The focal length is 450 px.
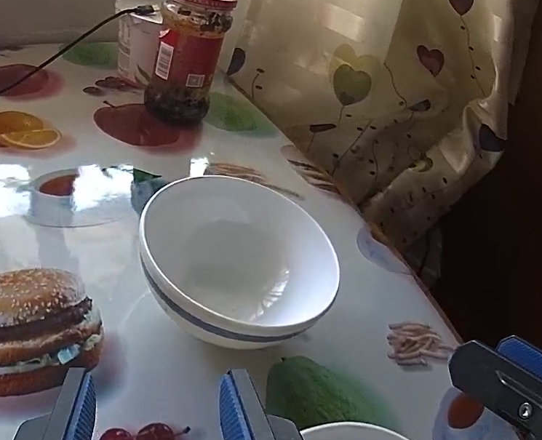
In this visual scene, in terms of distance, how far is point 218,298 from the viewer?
0.26m

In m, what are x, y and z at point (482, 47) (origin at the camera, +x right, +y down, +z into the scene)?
(0.289, -0.225, 0.510)

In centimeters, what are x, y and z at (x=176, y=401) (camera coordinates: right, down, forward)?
(-4.7, 9.5, 21.6)

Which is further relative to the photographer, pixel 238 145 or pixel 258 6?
pixel 258 6

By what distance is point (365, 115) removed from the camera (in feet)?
1.85

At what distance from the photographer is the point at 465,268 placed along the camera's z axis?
91.0 centimetres

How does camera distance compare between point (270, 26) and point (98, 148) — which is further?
point (270, 26)

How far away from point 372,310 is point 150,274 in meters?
0.18

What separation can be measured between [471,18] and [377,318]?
42.2 centimetres

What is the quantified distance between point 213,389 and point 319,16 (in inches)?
18.06

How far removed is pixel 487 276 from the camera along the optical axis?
898 mm

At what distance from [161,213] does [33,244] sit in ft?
0.31

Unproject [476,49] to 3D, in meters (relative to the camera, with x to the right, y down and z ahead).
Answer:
(0.288, -0.228, 0.528)

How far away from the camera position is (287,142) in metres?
0.47

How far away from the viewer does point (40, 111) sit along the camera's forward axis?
0.37m

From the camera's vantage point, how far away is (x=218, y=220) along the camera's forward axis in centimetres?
26.0

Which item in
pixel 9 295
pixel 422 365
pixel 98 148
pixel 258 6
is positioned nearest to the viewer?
pixel 9 295

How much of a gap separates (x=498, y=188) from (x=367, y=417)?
0.79 metres

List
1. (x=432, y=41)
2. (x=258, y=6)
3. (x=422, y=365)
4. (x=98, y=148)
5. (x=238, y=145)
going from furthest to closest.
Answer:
1. (x=432, y=41)
2. (x=258, y=6)
3. (x=238, y=145)
4. (x=98, y=148)
5. (x=422, y=365)

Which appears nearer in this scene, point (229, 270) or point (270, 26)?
point (229, 270)

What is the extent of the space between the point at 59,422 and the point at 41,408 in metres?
0.13

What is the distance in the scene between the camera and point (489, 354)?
5.73 inches

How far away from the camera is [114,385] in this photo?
0.21 metres
